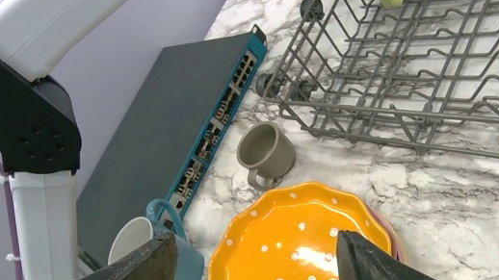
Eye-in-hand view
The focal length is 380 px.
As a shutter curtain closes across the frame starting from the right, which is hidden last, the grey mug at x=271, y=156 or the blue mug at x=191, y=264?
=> the blue mug
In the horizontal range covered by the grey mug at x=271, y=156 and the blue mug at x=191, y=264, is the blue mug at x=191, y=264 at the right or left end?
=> left
